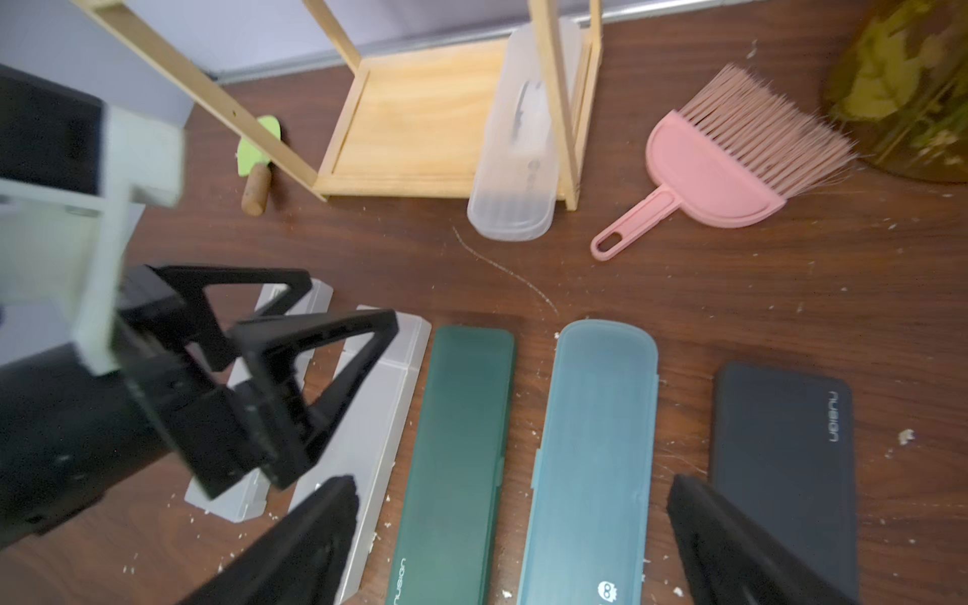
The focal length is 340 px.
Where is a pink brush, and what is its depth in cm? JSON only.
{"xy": [737, 152], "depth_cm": 29.1}
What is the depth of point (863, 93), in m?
0.251
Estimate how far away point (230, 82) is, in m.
0.589
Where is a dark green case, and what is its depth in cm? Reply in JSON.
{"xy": [445, 538], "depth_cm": 24.3}
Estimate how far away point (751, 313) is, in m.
0.255
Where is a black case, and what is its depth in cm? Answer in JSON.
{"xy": [781, 457], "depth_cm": 20.6}
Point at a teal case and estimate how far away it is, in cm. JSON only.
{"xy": [593, 461], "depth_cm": 23.9}
